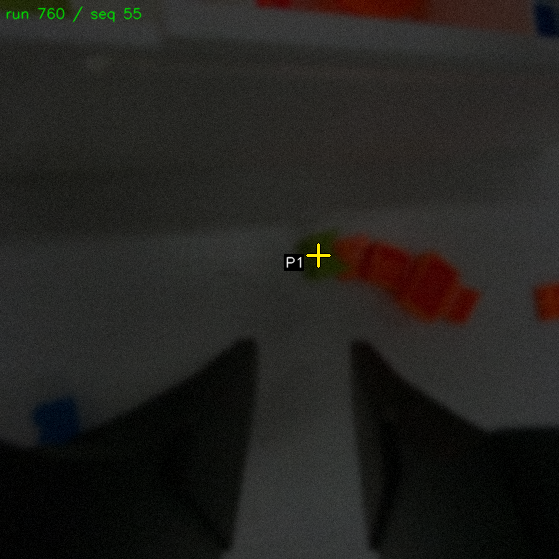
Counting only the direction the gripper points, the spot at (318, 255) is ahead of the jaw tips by 1.6 inches.
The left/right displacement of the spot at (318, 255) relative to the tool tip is 0.1 inches right.
